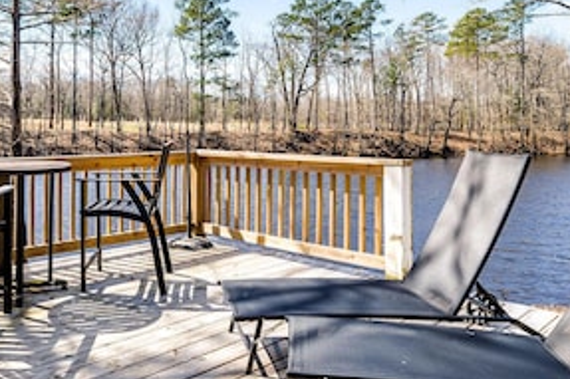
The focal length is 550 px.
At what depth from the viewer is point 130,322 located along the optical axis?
3.30 metres

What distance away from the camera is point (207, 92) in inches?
925

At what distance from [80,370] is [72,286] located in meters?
1.38

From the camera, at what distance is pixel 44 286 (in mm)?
3761

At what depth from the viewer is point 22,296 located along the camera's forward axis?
3.56m

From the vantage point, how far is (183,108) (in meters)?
28.3

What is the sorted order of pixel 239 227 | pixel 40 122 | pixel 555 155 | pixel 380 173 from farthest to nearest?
pixel 555 155 → pixel 40 122 → pixel 239 227 → pixel 380 173

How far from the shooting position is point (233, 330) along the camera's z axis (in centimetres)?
328

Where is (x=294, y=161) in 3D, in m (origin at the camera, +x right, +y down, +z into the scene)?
(0.04, -0.25, 4.72)

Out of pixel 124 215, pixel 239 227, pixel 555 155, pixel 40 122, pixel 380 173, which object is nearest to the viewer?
pixel 124 215

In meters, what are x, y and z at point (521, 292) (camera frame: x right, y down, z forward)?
(3.41, 1.45, 9.76)

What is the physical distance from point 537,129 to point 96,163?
33.4 m

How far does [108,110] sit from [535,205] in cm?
2152

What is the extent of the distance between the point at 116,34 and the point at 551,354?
21.1m

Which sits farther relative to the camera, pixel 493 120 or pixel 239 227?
pixel 493 120

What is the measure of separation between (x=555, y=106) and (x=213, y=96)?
21570 mm

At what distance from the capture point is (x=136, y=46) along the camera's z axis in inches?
860

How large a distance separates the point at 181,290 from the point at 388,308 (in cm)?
161

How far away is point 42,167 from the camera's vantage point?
3.36 meters

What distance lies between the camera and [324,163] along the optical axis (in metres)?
4.62

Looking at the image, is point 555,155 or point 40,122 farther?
point 555,155

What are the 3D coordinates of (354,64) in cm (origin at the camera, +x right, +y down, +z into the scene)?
(308, -606, 2683)
